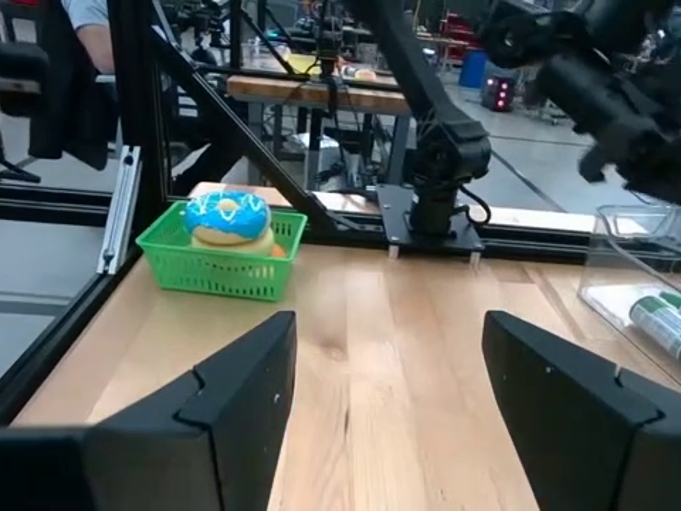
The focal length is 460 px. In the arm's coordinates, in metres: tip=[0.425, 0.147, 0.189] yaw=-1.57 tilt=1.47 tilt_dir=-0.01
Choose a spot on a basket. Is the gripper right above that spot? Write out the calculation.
Basket: at (199, 270)
Going straight down, the gripper lands: below the picture
Gap right in the picture ≈ -0.144 m
Gap up in the picture ≈ 0.297 m
Picture right, in the arm's axes = (cos(yaw), sin(yaw)) = (cos(-1.57), sin(-1.57)) = (0.001, -1.000)
Picture up, in the arm's axes = (-sin(yaw), cos(yaw)) = (1.000, 0.001)
Move = gap right × picture right + gap up × picture up = -0.144 × (0.001, -1.000) + 0.297 × (1.000, 0.001) = (0.297, 0.144) m
Goal = tip + move = (0.425, 0.147) + (0.297, 0.144) = (0.722, 0.291) m
Distance to move = √(0.297² + 0.144²) = 0.330 m
Lined up (within 0.02 m)? 0.330 ≥ 0.02, so no
